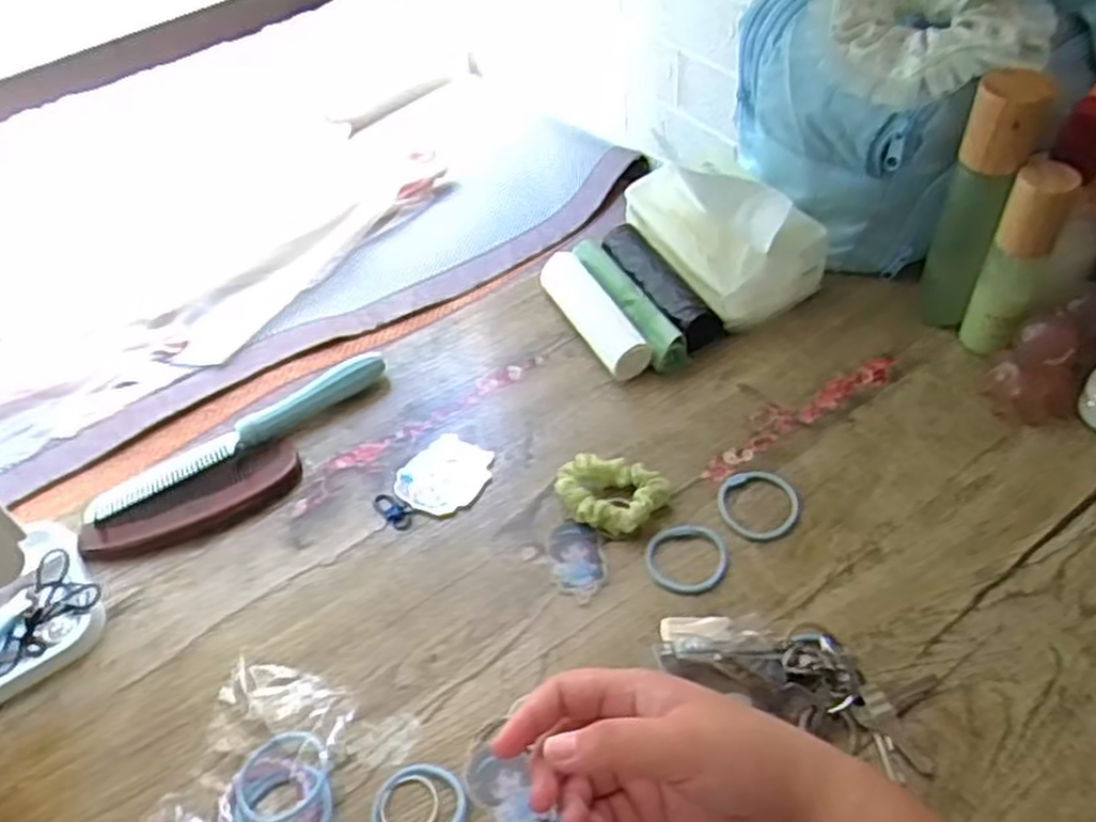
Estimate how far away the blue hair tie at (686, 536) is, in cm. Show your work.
Edges: (645, 560), (728, 560)
Actual size ≈ 5.0 cm
Size in pixels = 728 - 645 = 83 px
Focal length ≈ 840 px
Depth = focal length × actual size / size in pixels = 840 × 5.0 / 83 = 50.6 cm
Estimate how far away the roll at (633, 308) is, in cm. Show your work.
Edges: (588, 239), (677, 367)
Actual size ≈ 11.8 cm
Size in pixels = √((677 - 588)² + (367 - 239)²) = 156 px
Depth = focal length × actual size / size in pixels = 840 × 11.8 / 156 = 63.5 cm
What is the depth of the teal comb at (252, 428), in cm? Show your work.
Edges: (82, 521), (385, 360)
Actual size ≈ 24.3 cm
Size in pixels = √((385 - 82)² + (521 - 360)²) = 343 px
Depth = focal length × actual size / size in pixels = 840 × 24.3 / 343 = 59.5 cm
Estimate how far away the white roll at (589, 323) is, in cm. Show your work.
Edges: (549, 258), (641, 373)
Actual size ≈ 11.2 cm
Size in pixels = √((641 - 549)² + (373 - 258)²) = 147 px
Depth = focal length × actual size / size in pixels = 840 × 11.2 / 147 = 64.0 cm
